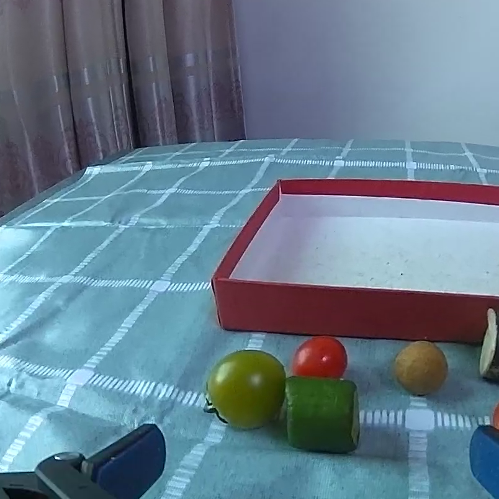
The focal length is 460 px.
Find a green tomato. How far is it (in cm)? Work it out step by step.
Location: (246, 383)
Edge pixels: (243, 428), (247, 349)
Size in the image = √((247 − 243)² + (428 − 349)²) = 79 px
Actual size ≈ 3.5 cm
Distance from the camera = focal length × actual size / size in the image = 460 × 3.5 / 79 = 20.4 cm
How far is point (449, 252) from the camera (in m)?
0.347
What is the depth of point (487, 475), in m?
0.122
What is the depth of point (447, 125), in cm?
113.4
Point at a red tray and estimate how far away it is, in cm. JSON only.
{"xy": [405, 260], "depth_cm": 33.8}
